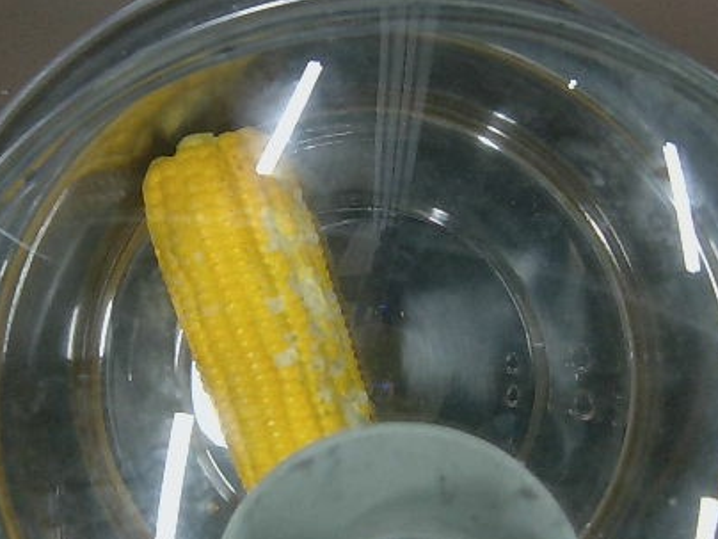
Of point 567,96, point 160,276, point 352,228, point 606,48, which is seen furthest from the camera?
point 352,228

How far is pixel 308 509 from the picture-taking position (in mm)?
148

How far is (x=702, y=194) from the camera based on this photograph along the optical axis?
221mm

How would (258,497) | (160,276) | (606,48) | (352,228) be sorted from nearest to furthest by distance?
(258,497)
(606,48)
(160,276)
(352,228)

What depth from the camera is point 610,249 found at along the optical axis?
263mm

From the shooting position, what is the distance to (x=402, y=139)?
26.5cm

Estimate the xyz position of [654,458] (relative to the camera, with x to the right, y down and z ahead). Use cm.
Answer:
(9.4, 6.0, 26.3)

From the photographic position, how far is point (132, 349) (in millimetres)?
280

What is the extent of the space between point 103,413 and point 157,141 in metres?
0.10

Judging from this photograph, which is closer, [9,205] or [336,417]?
[9,205]

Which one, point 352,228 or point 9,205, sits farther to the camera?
point 352,228

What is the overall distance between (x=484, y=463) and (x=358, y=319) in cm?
15.5

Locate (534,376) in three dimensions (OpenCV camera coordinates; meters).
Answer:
(0.062, 0.038, 0.295)

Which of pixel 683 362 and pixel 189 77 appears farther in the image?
pixel 683 362

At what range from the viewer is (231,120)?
0.819ft

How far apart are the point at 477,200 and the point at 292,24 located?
95 mm

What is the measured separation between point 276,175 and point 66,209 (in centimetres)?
6.3

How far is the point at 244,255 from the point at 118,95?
60 millimetres

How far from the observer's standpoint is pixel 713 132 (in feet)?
0.68

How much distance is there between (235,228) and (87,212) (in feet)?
0.14

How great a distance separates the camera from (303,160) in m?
0.27

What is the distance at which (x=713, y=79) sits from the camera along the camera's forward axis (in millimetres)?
197

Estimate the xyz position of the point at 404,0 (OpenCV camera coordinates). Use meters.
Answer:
(0.011, -0.067, 0.210)
